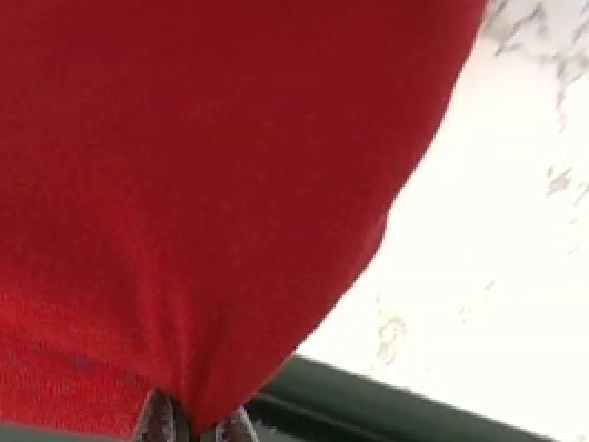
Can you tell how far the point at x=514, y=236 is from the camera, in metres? about 0.299 m
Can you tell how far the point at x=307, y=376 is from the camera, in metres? about 0.346 m
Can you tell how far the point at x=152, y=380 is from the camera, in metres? about 0.137 m
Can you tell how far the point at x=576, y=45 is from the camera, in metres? about 0.275 m
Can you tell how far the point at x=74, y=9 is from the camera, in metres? about 0.227 m
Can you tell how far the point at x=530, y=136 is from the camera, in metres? about 0.288 m
